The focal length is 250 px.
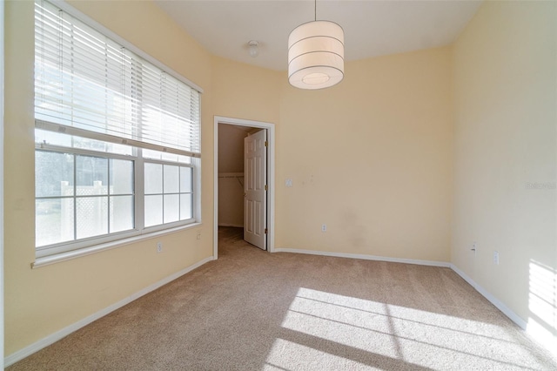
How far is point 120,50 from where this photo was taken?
2289 mm

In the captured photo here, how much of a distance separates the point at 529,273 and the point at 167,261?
3.37 metres

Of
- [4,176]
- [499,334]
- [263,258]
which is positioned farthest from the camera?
[263,258]

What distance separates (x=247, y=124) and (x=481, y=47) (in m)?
3.02

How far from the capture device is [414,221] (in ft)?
11.8

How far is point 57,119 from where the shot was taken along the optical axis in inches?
71.1

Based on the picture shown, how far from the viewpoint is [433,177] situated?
11.4 feet

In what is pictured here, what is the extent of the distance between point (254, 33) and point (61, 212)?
283 centimetres

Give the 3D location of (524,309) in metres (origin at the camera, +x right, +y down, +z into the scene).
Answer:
(1.95, 0.99, 1.96)

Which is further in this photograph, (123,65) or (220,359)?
(123,65)

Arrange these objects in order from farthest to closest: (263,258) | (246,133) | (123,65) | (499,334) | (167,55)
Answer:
1. (246,133)
2. (263,258)
3. (167,55)
4. (123,65)
5. (499,334)

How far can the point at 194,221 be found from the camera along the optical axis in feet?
11.2

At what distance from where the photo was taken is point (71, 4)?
6.08 ft

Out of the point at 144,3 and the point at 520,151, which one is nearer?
the point at 520,151

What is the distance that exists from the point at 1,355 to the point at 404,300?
3.00 metres

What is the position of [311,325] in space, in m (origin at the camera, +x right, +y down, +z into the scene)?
(0.26, 1.13, 1.99)

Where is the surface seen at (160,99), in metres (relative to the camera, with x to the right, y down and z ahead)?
(-1.33, -0.97, 2.78)

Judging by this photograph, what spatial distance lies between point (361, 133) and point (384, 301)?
2.40 meters

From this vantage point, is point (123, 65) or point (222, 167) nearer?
point (123, 65)

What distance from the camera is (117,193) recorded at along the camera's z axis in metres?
2.33

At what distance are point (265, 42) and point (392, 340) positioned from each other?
358 centimetres

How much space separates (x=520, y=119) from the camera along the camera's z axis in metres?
2.02

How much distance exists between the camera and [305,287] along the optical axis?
273cm
